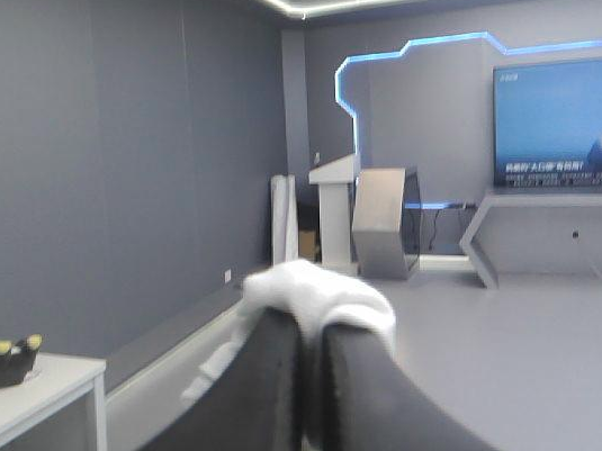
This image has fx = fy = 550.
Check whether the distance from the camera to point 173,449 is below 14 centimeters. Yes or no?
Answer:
Yes.
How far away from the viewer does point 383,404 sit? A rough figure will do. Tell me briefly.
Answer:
8 centimeters from the camera.
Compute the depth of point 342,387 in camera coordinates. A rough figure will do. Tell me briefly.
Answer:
Maybe 8 centimeters.
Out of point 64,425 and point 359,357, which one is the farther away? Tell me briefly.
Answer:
That would be point 64,425.
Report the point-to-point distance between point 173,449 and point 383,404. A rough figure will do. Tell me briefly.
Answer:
About 3 centimeters, straight-line.
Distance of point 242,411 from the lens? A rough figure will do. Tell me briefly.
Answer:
It's about 8 centimeters away.
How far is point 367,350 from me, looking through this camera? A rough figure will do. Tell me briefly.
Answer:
Approximately 9 centimeters.
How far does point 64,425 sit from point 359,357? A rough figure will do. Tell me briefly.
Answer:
Just about 230 centimeters.
